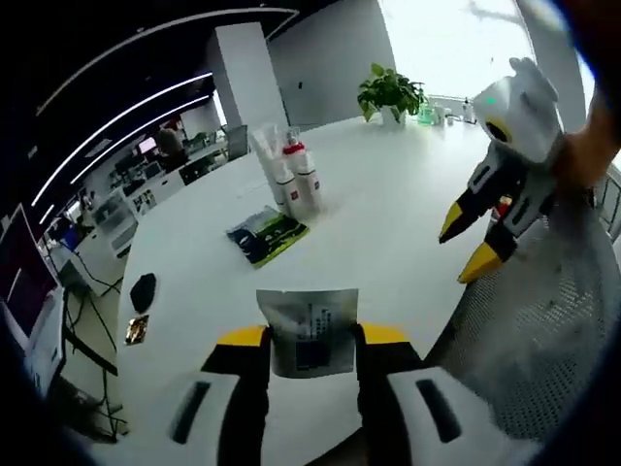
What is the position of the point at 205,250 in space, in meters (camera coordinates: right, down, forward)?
(-0.229, 0.036, 0.390)

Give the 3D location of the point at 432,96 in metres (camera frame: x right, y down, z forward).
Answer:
(1.332, -1.543, 1.634)

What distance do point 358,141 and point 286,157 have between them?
1.870 ft

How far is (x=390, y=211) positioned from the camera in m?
0.357

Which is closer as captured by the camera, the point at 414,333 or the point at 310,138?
the point at 414,333

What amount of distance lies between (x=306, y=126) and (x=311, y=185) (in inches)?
135.61

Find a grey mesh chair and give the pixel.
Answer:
(543, 341)

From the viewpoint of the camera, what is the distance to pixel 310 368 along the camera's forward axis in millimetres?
113

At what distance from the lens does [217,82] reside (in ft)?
7.140

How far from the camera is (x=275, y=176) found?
0.348 meters

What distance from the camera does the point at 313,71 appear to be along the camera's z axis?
245.1cm

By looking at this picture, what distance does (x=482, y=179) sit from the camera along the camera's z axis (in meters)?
0.147

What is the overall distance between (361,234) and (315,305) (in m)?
0.226

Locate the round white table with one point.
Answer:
(388, 223)

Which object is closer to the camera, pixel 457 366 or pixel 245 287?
pixel 457 366

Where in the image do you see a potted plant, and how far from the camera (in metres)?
(390, 95), 0.809 metres

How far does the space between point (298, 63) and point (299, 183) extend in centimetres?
346.7

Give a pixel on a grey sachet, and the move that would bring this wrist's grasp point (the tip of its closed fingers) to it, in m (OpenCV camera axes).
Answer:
(309,330), offset (0.000, 0.008, -0.010)

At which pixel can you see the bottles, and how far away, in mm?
[301,175], 359 mm

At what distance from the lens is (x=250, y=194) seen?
0.562 m

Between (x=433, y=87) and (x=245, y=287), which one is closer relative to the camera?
(x=245, y=287)

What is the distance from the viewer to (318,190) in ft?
1.259
